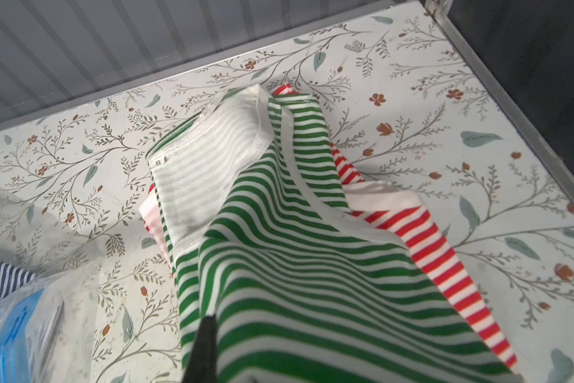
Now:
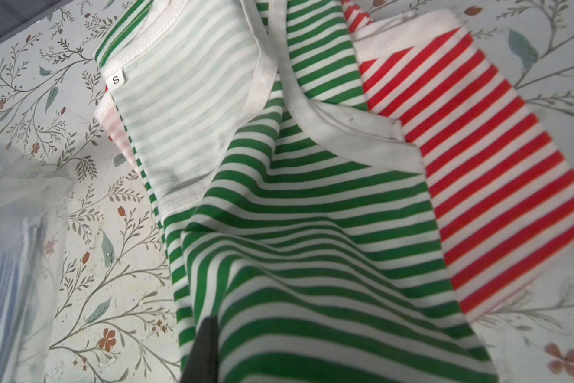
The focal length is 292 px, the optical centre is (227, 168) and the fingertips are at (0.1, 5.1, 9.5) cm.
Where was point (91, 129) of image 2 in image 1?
[123, 210]
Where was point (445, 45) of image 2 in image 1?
[411, 215]
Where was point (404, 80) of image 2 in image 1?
[385, 229]
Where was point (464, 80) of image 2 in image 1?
[423, 244]
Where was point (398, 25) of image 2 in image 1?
[380, 192]
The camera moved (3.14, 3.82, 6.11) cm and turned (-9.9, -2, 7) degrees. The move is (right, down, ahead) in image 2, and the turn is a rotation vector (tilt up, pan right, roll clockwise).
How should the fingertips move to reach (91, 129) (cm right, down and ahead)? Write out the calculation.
Match in image 1: (123, 210)
Lens distortion: small
Corrected for the turn = (123, 210) rotated by (9.9, 2, -7) degrees = (138, 171)
Disparity in x = 138 - 91 = 47 px
Pixels from centre = 138 - 227 = -89 px
Depth = (focal length * move right - pixels from centre * move ahead) / disparity = (292 * 3.14 - (-89) * 6.11) / 47 = (916.88 - (-543.79)) / 47 = 1460.67 / 47 = 31.1 cm
Right of the camera: about -14.5 cm
Down from the camera: about -3.9 cm
From the fingertips = (right, down, depth) - fingertips = (-14.5, -3.9, 31.1) - (0.1, 5.1, 9.5) = (-14.6, -9.0, 21.6) cm
Between the fingers? no
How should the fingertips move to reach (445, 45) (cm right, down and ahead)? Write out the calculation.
Match in image 1: (411, 215)
Lens distortion: small, but non-square pixels can throw off triangulation
Depth by eye: about 15.1 cm
Right of the camera: about 11.3 cm
Down from the camera: about -5.9 cm
From the fingertips = (right, down, depth) - fingertips = (11.3, -5.9, 15.1) - (0.1, 5.1, 9.5) = (11.2, -11.0, 5.6) cm
Between the fingers? no
